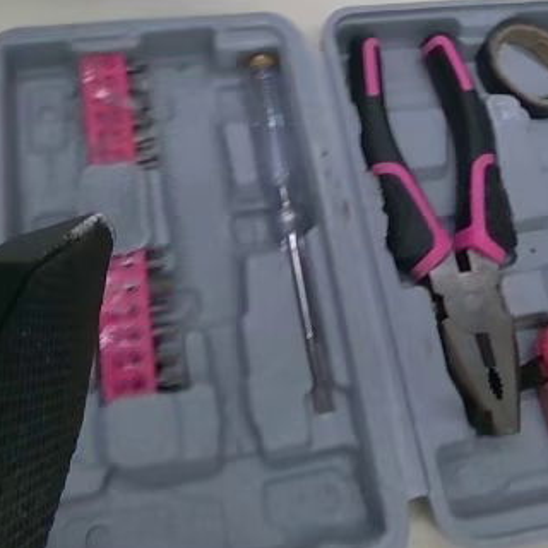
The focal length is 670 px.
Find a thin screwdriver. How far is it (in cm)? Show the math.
Position in the image: (266, 107)
Opposite edges: (258, 55), (319, 412)
Span in pixels = sqrt((319 - 258)^2 + (412 - 55)^2) = 362 px
Actual span: about 13.4 cm
Distance = focal length * actual span / span in pixels = 670 * 13.4 / 362 = 24.8 cm
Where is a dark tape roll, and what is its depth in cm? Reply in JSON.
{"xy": [536, 41], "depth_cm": 28.7}
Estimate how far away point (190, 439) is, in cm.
20.2
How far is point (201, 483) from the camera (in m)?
0.204
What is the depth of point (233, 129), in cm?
25.2
